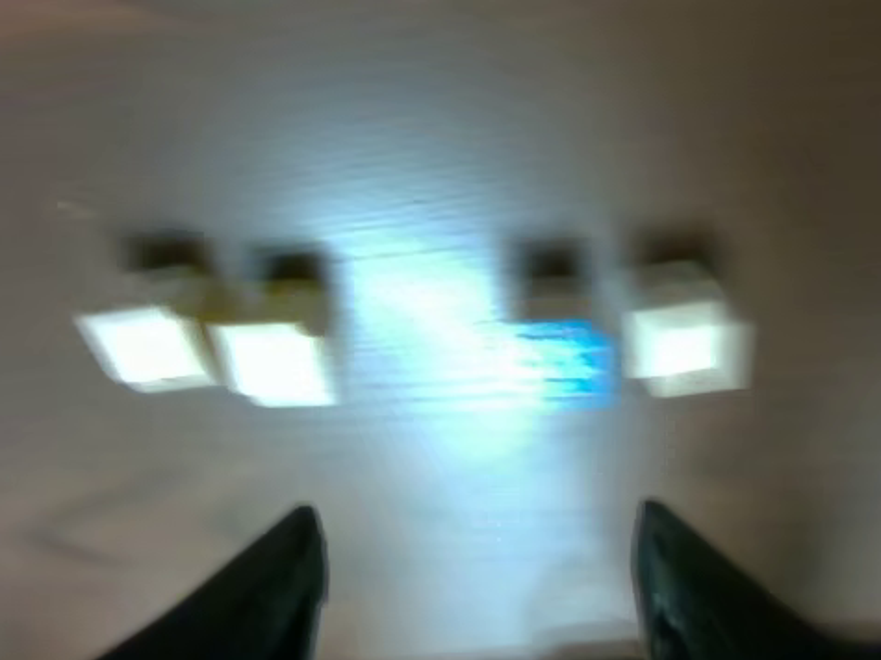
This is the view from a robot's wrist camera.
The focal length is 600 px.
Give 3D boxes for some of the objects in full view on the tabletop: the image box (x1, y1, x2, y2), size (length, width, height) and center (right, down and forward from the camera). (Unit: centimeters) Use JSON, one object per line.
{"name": "white block", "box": [625, 267, 749, 397], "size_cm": [5.6, 4.7, 2.8], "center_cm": [9.6, 0.9, 21.8]}
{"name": "white block", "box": [76, 306, 215, 393], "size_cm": [5.7, 4.1, 2.4], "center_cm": [-11.0, 0.9, 22.9]}

